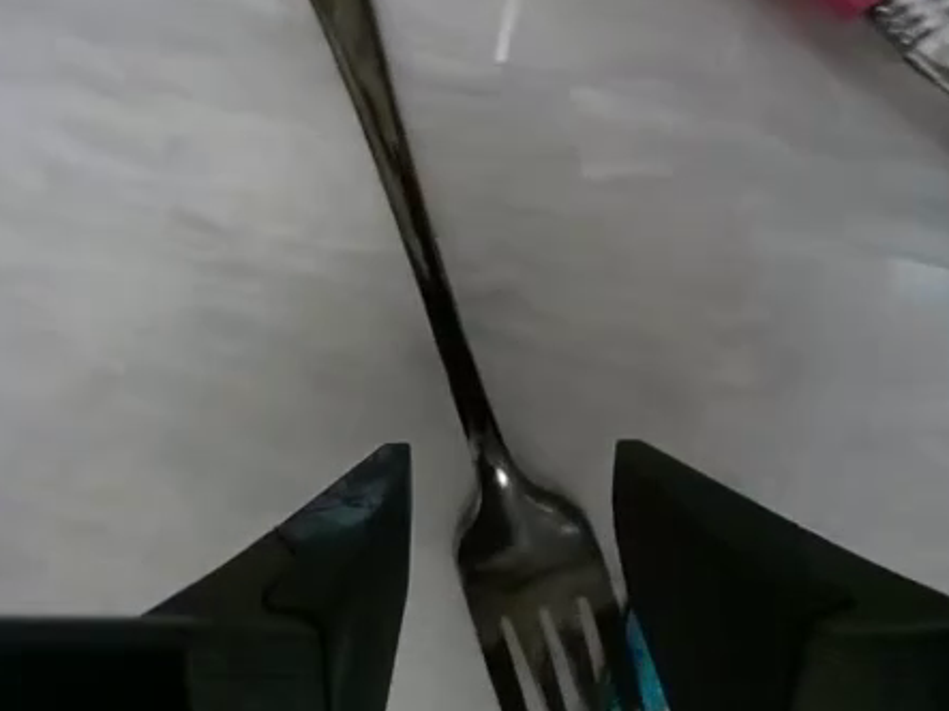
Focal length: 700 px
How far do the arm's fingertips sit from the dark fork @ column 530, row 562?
Approx. 0.019 m
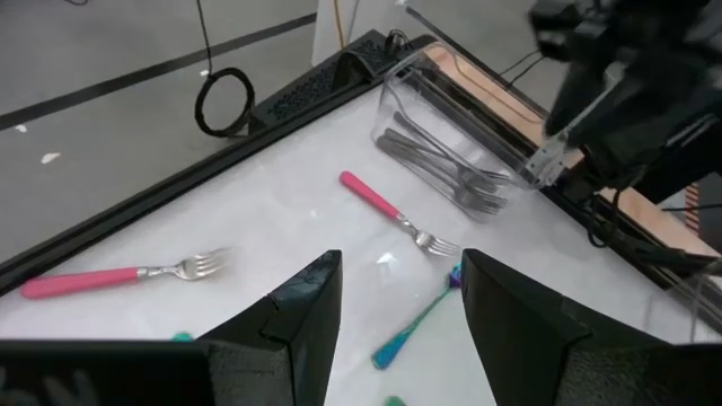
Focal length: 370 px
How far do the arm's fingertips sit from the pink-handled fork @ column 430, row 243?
Approx. 0.388 m
